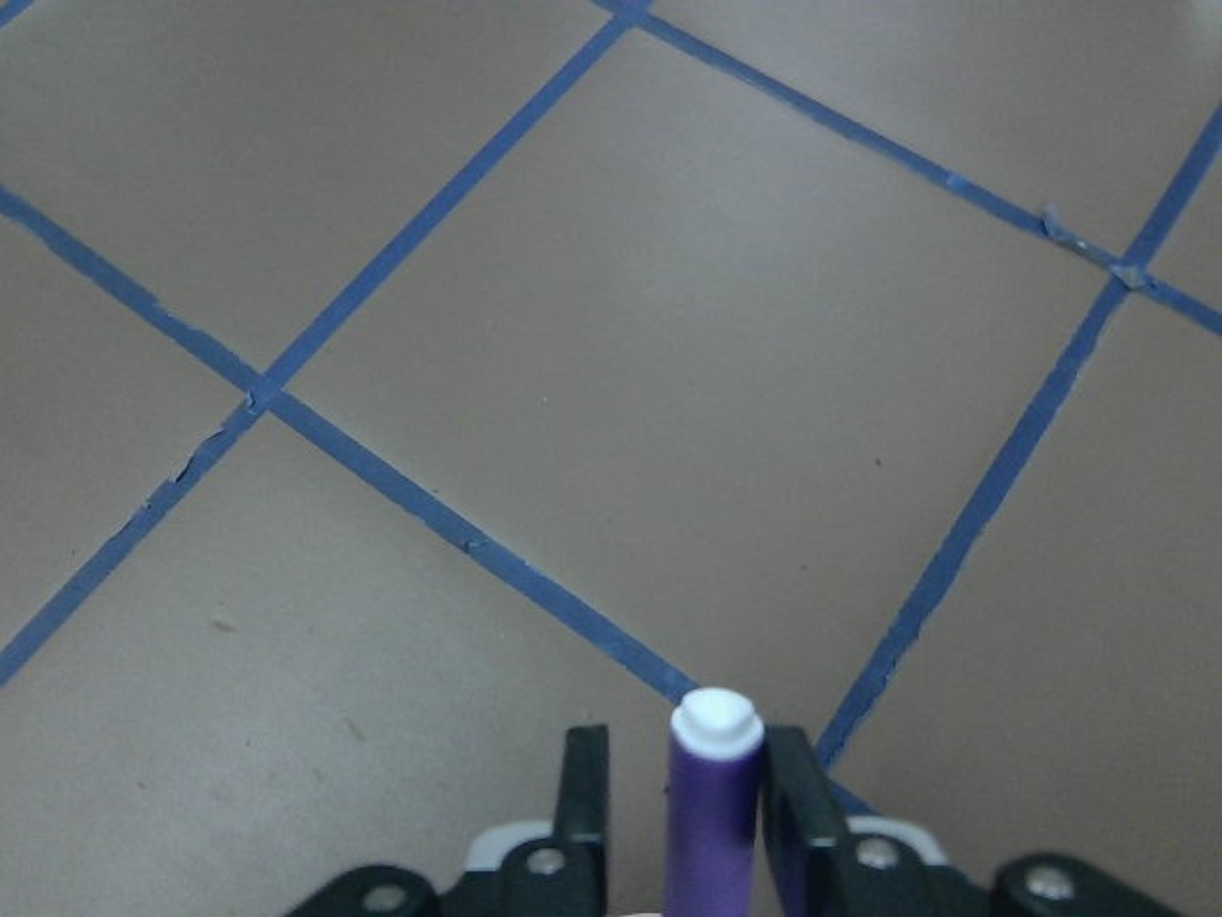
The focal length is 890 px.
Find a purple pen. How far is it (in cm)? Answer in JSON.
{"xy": [715, 725], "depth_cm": 14.7}
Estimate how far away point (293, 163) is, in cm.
38.0
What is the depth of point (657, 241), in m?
0.36
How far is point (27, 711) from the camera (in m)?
0.30
